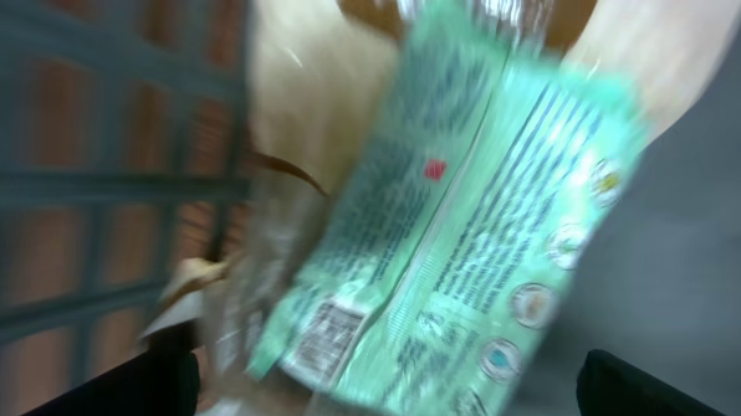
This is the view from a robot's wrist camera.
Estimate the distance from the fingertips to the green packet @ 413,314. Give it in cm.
2.2
